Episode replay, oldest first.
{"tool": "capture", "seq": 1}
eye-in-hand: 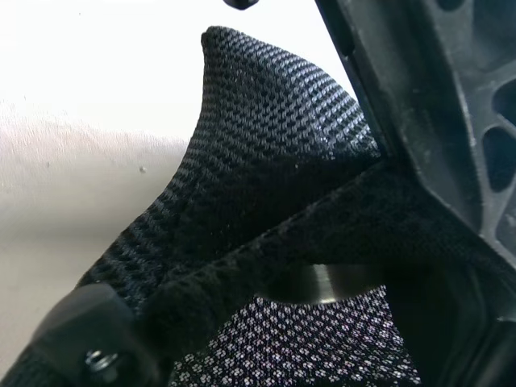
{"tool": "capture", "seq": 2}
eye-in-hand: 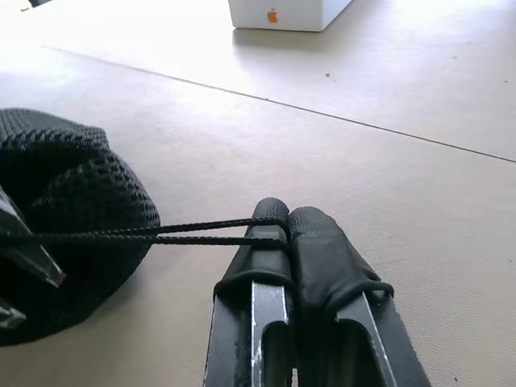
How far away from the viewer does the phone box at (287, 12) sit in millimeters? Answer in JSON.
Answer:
{"result_mm": 287}
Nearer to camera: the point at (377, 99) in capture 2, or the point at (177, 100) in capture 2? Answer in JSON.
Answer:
{"result": "point at (377, 99) in capture 2"}
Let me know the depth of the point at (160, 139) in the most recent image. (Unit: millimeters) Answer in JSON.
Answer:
{"result_mm": 221}
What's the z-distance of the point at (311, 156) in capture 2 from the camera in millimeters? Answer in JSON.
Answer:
{"result_mm": 181}
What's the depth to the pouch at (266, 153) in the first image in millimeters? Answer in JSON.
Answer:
{"result_mm": 75}
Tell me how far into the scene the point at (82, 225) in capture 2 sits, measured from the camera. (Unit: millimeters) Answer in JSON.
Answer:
{"result_mm": 112}
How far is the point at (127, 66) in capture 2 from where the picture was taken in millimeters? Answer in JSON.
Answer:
{"result_mm": 312}
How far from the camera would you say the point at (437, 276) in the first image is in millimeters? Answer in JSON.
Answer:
{"result_mm": 62}
